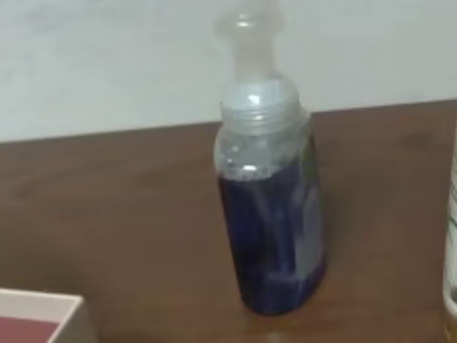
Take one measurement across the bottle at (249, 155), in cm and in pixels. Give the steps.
Actual size ≈ 5.4 cm
Endpoints: (214, 160), (313, 148)
Size in pixels = √((313 − 214)² + (160 − 148)²) = 100 px
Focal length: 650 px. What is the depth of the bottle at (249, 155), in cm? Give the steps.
Distance = focal length × actual size / size in pixels = 650 × 5.4 / 100 = 35.1 cm
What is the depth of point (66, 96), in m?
0.589
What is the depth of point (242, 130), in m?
0.326
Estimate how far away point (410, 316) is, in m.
0.361
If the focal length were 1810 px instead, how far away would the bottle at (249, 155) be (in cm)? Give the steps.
Distance = focal length × actual size / size in pixels = 1810 × 5.4 / 100 = 97.7 cm
